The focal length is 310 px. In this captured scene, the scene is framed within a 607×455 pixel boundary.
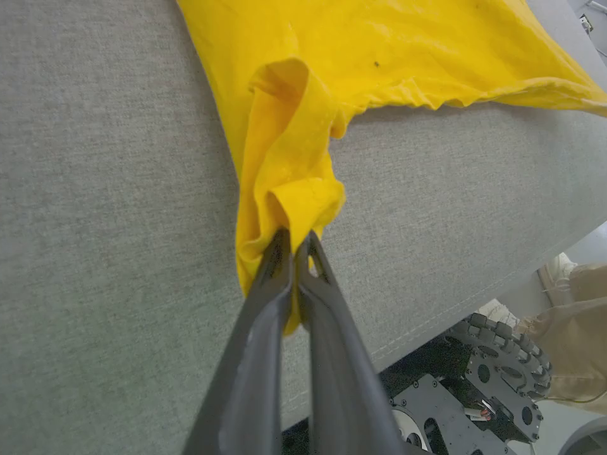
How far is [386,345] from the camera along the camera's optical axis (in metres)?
0.166

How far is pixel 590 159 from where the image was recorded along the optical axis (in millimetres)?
329

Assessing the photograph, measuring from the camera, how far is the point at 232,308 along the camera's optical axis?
0.411ft

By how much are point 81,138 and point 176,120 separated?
3.6 centimetres

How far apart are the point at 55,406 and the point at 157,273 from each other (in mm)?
53

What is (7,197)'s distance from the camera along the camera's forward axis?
95mm

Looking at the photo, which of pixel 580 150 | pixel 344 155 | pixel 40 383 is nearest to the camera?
pixel 40 383

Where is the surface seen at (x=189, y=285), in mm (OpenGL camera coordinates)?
(-45, -23, -119)

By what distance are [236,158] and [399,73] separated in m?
0.128

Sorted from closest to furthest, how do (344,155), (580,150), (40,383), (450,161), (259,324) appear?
(259,324) → (40,383) → (344,155) → (450,161) → (580,150)

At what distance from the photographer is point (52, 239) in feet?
0.328

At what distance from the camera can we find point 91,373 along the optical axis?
100mm

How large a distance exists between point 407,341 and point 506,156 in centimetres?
17.1

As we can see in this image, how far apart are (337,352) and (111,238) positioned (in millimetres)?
92

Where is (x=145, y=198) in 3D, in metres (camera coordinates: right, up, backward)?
(-0.062, 0.011, -0.115)

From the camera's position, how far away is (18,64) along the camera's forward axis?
10.1cm

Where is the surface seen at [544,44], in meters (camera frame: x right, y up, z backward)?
(0.206, 0.156, -0.260)

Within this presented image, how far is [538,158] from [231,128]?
274mm

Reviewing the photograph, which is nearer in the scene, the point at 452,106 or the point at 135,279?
the point at 135,279

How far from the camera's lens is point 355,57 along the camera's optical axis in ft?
0.586

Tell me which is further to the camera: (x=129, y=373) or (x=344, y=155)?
(x=344, y=155)

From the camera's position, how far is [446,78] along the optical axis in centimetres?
21.5
